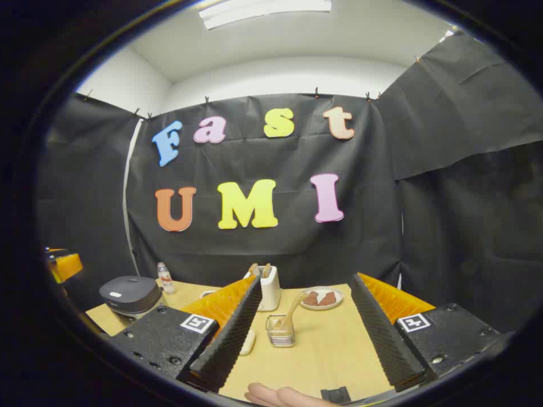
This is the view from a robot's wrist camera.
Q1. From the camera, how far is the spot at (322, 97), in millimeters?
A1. About 1112mm

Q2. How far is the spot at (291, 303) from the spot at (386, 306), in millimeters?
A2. About 748mm

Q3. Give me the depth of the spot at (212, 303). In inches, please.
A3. About 4.0in

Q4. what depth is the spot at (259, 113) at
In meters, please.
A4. About 1.132m

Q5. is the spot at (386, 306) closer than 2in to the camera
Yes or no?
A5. No

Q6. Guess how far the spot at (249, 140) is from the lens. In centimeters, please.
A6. About 111.1cm

